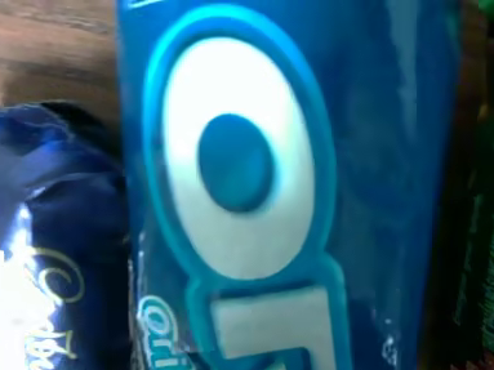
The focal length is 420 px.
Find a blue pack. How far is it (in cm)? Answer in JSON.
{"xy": [290, 92], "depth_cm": 4.9}
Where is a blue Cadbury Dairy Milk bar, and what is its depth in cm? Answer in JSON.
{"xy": [41, 182], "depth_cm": 6.7}
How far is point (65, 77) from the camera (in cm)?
8.7
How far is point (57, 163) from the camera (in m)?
0.07
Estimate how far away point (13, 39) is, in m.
0.09
